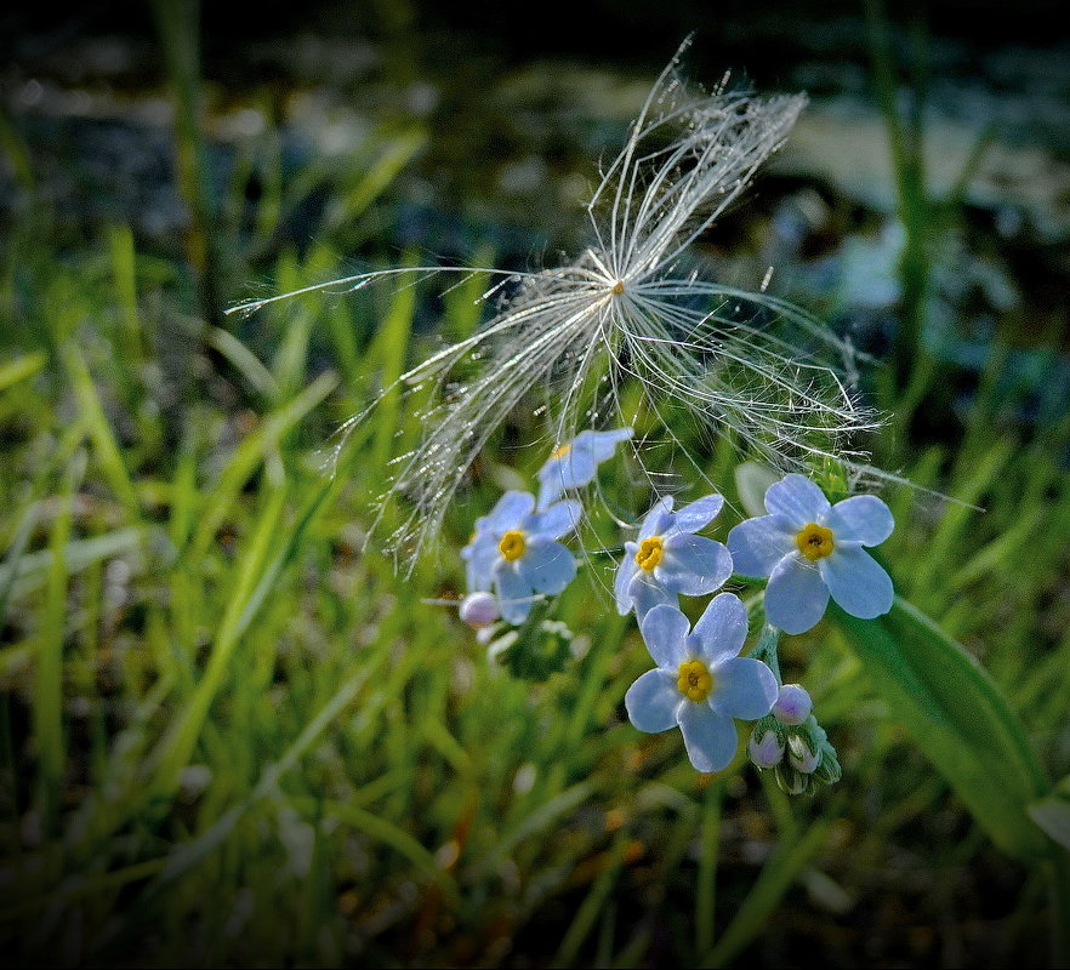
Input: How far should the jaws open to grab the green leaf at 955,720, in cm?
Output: 0.6 centimeters
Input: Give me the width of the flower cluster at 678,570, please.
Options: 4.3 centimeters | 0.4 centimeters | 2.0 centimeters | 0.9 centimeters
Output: 2.0 centimeters
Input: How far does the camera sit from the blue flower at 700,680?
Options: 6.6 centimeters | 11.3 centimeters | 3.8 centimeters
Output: 6.6 centimeters
